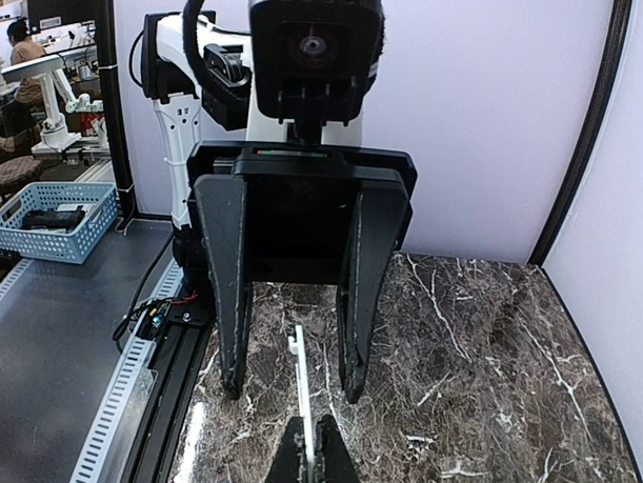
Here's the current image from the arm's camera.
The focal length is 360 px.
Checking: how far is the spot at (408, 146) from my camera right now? 688 millimetres
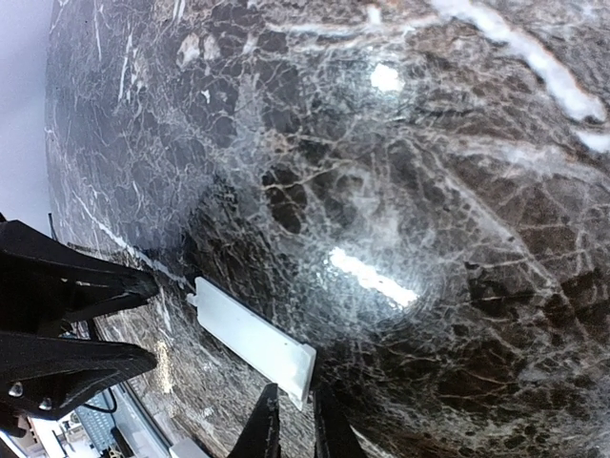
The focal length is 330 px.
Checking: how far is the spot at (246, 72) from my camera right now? 86 millimetres
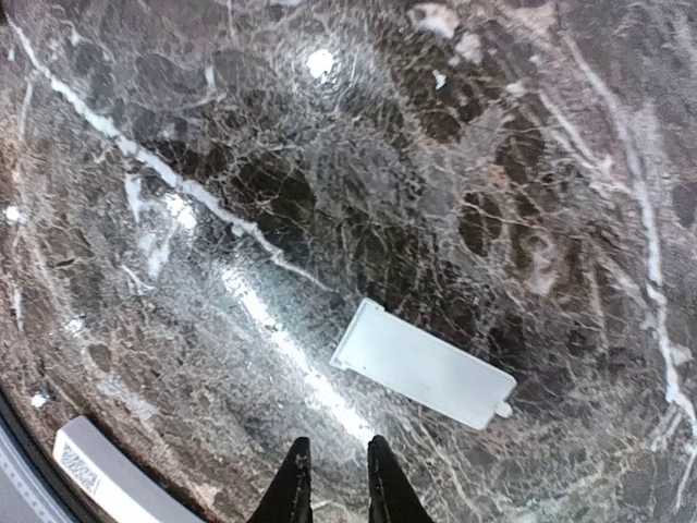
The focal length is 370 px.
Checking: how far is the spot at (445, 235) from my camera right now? 114 millimetres
